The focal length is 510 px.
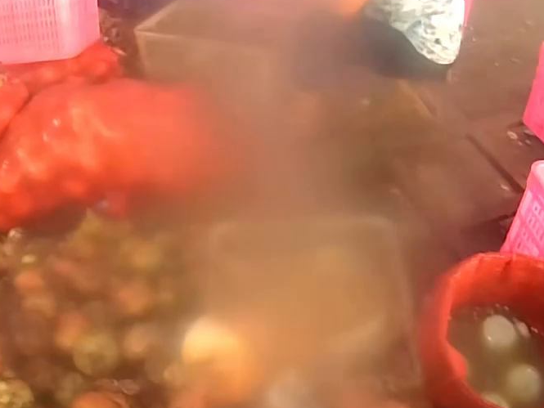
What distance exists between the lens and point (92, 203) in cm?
126.2

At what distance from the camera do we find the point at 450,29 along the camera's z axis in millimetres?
1312

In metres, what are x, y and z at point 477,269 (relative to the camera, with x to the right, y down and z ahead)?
(0.331, 0.106, 0.763)

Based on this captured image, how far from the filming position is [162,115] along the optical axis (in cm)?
129.8

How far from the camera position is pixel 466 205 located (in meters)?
1.30

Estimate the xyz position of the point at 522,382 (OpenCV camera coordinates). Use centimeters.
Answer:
(42.7, 30.3, 74.2)

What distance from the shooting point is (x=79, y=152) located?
3.960 ft

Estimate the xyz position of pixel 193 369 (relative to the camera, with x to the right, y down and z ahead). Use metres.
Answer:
(-0.069, 0.146, 0.426)

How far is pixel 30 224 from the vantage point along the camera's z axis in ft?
4.03

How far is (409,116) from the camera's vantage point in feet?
5.00

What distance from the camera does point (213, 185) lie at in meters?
1.44

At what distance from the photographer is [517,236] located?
0.95 meters
